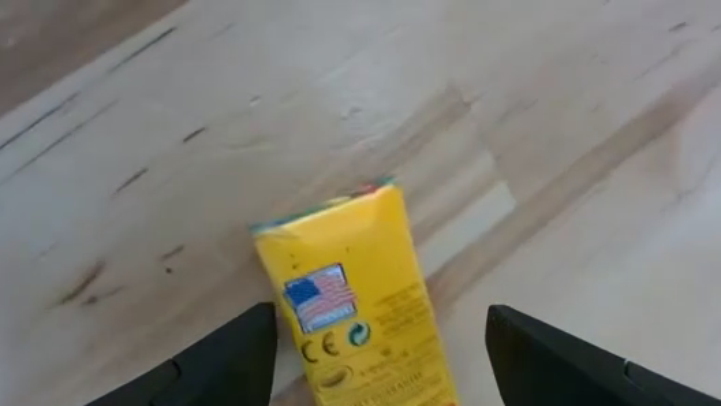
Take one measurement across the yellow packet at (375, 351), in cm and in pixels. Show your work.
True size: about 3.5 cm
Opposite edges: (305, 371), (438, 334)
Size in the image = sqrt((438 - 305)^2 + (371 - 334)^2) = 138 px
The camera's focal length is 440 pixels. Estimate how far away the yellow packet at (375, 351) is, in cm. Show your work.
Depth = focal length * true size / size in the image = 440 * 3.5 / 138 = 11.2 cm
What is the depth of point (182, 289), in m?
0.105
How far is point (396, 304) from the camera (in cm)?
10.5
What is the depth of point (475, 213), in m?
0.124
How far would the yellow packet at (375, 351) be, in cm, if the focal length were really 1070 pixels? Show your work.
Depth = focal length * true size / size in the image = 1070 * 3.5 / 138 = 27.1 cm
